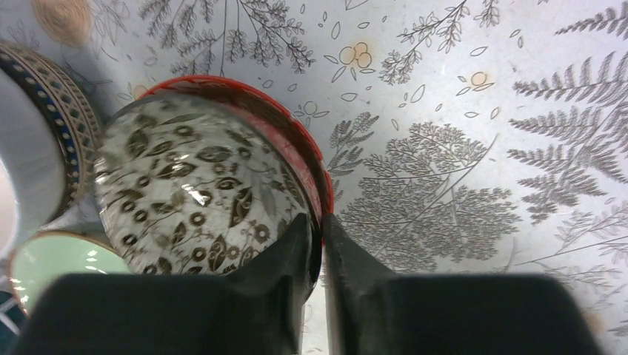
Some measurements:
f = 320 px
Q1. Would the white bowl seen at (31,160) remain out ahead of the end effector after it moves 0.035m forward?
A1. no

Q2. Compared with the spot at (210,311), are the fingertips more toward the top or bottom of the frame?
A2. top

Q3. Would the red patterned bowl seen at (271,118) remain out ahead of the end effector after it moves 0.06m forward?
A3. no

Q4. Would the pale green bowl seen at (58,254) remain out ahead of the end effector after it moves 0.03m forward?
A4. no

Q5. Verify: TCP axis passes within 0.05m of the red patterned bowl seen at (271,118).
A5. yes

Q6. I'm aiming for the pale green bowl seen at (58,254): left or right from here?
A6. left

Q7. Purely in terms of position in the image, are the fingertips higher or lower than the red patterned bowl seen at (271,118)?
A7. lower

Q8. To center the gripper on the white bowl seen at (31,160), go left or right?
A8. left

